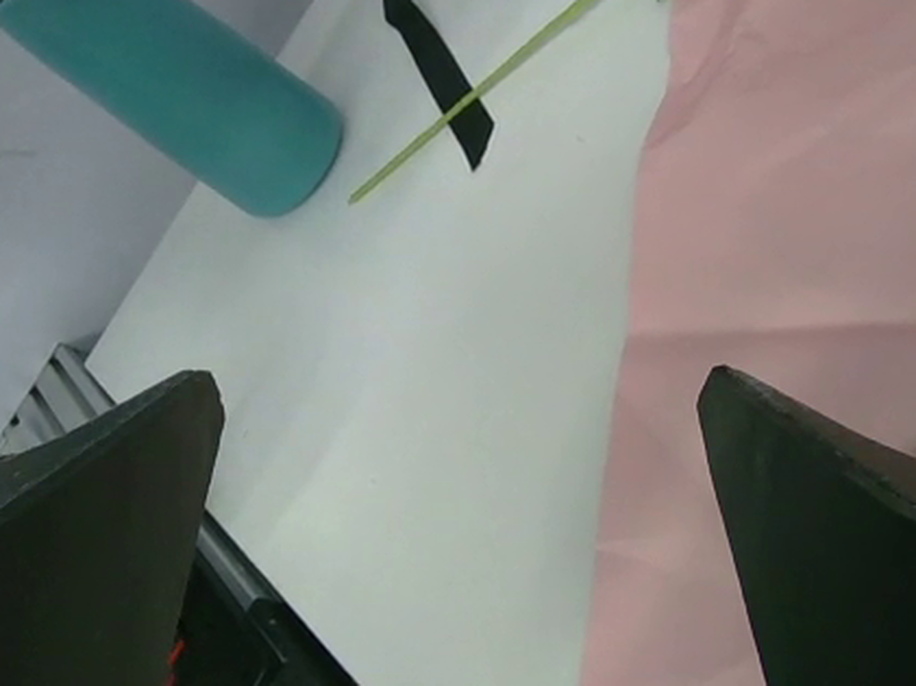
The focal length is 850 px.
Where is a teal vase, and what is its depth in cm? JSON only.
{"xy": [253, 131], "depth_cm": 54.1}
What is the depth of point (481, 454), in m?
0.410
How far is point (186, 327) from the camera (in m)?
0.616
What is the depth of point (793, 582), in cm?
10.9
